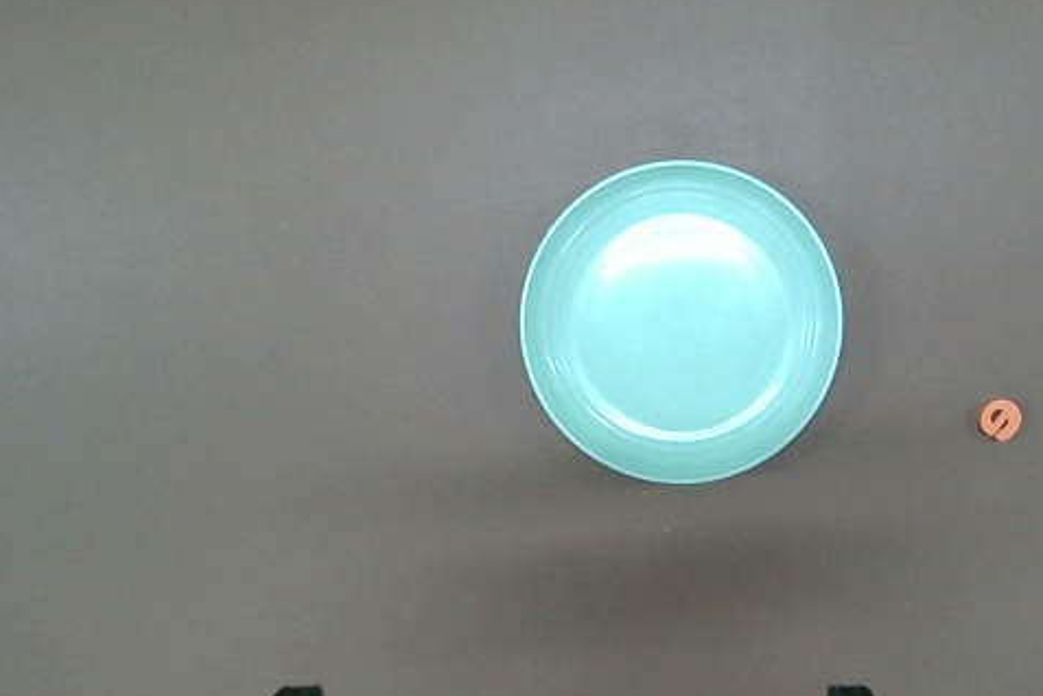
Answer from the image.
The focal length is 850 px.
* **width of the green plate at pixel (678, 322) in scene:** 19.6 centimeters
